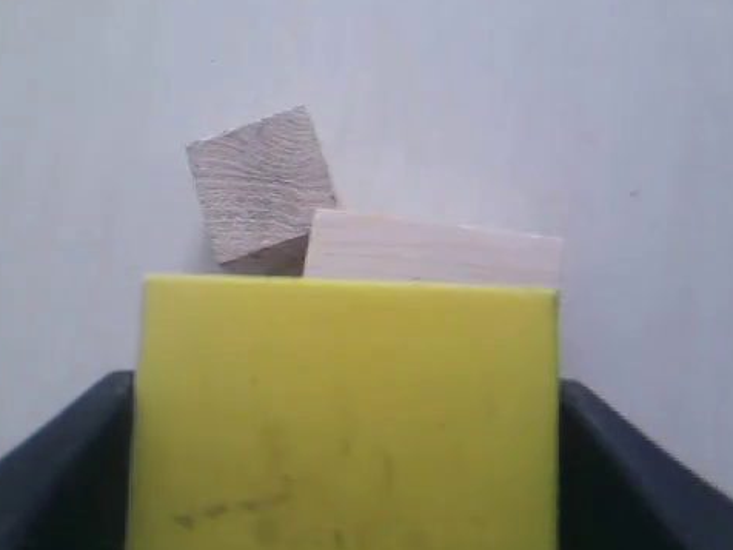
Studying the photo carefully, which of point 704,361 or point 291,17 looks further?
point 291,17

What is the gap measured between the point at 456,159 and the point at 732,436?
15.2 cm

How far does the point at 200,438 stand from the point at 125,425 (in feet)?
0.035

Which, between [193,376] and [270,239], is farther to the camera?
[270,239]

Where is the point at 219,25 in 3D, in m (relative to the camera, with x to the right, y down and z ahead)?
(-0.068, -0.116, 0.344)

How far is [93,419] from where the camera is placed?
9.3 cm

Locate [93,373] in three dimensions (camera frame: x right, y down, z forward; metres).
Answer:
(-0.116, 0.041, 0.322)

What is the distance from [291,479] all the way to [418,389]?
2.1cm

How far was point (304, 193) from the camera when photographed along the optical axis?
0.906 ft

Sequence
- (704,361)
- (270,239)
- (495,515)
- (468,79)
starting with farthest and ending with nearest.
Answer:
(468,79)
(704,361)
(270,239)
(495,515)

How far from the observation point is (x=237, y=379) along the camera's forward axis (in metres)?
0.097

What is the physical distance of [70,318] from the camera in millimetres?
326

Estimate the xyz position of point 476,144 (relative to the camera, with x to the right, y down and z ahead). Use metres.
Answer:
(0.048, -0.057, 0.326)

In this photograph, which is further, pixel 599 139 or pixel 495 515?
pixel 599 139

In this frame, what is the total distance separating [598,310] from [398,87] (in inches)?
5.03

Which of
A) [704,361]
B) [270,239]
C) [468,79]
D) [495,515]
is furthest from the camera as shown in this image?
[468,79]

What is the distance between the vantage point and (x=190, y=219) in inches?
12.98

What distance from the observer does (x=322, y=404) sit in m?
0.096

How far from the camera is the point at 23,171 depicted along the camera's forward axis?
33.9cm

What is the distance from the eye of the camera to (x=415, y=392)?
0.320 feet

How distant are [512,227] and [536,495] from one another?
0.755 ft

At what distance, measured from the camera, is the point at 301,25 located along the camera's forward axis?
342mm
